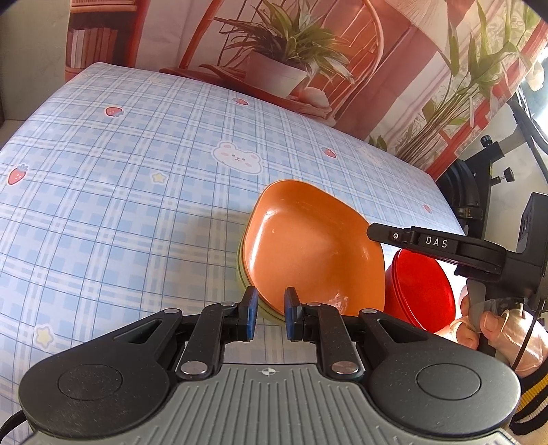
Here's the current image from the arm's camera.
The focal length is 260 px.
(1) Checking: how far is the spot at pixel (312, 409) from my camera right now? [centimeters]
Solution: 4.4 cm
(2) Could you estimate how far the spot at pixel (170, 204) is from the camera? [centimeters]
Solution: 21.6 cm
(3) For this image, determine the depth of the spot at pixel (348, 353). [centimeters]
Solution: 6.4 cm
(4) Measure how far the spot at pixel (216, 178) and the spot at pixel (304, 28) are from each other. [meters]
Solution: 0.383 m
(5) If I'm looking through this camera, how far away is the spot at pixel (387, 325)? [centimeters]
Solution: 8.1 cm
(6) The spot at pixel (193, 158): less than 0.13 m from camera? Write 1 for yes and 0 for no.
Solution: 0
